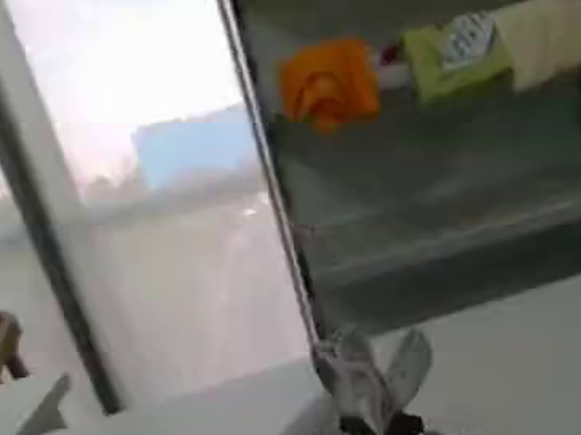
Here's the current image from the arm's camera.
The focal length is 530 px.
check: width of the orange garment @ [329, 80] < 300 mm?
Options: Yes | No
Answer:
Yes
